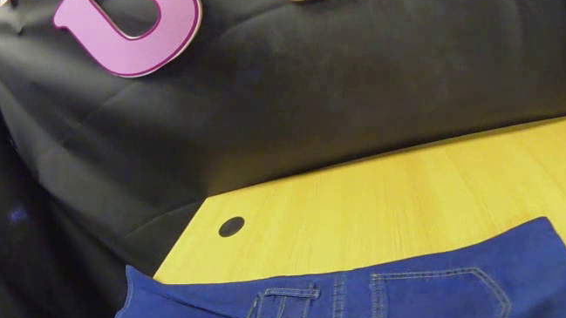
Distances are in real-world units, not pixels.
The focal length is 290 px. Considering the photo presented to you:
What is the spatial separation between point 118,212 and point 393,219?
2.392 feet

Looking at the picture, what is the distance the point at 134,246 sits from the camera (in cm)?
78.3

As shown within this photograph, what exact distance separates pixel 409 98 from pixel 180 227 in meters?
0.653

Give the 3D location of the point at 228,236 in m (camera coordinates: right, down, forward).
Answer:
(-0.101, 0.165, 0.503)

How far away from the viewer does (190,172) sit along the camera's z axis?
1.986ft

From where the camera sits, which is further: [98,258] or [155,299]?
[98,258]

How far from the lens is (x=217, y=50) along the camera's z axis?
43.9 centimetres

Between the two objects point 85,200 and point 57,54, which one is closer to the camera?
point 57,54

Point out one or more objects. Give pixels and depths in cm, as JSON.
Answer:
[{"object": "back pocket", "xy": [442, 316], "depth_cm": 17.3}]

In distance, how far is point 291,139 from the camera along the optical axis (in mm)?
527

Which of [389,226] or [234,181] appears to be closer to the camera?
[389,226]

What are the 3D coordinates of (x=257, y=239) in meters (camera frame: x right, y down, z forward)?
(-0.042, 0.154, 0.458)

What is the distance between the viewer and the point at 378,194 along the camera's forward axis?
428 millimetres

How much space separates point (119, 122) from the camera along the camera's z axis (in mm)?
543

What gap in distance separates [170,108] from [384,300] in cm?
50.4

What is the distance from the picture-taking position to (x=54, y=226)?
2.168 feet

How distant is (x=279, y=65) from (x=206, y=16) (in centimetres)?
15.7

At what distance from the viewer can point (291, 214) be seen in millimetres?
481
